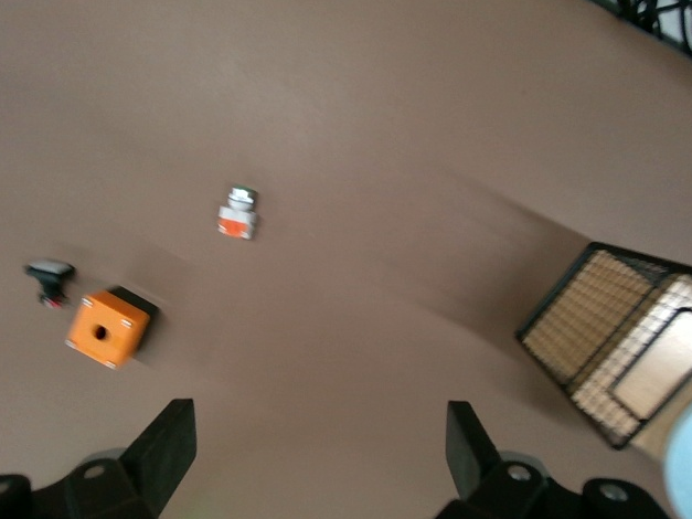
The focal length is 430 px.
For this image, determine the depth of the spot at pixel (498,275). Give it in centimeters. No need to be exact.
55 centimeters.
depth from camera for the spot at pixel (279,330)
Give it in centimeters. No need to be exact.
59 centimeters.
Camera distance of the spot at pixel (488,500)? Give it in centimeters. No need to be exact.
9 centimeters.
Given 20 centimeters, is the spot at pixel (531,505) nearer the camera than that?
Yes.
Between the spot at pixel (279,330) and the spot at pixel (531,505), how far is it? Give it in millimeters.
520 millimeters.
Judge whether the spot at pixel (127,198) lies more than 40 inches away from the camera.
No.
